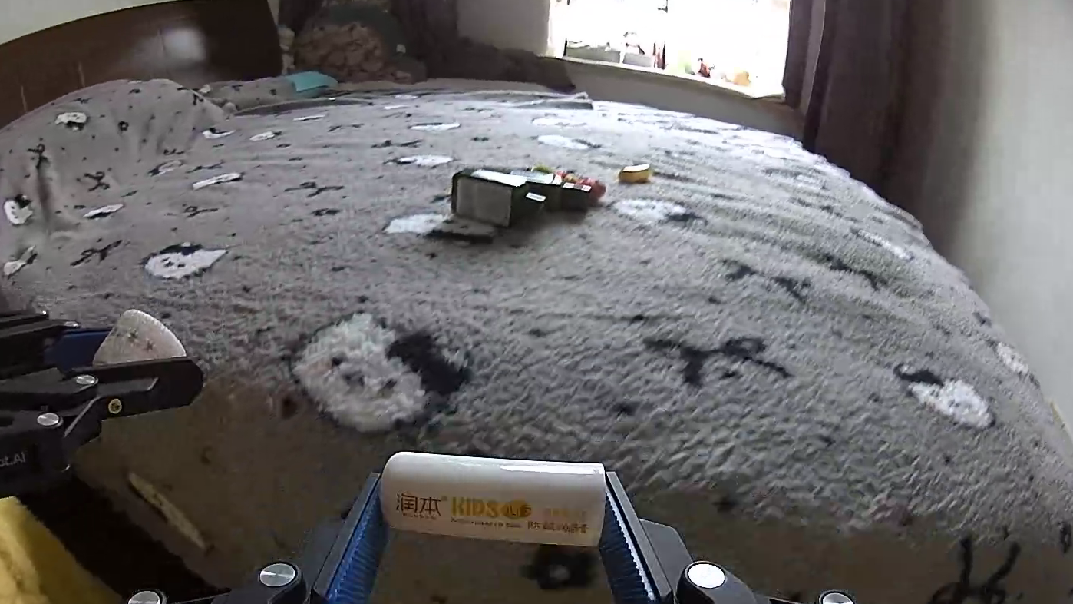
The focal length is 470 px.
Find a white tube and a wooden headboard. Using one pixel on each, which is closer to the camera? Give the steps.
White tube: at (430, 493), depth: about 10.6 cm
Wooden headboard: at (196, 42), depth: about 113.0 cm
Comparison: 10.6 < 113.0
Closer to the camera: white tube
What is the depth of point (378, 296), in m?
0.287
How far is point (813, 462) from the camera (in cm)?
18.0
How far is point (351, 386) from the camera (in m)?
0.230
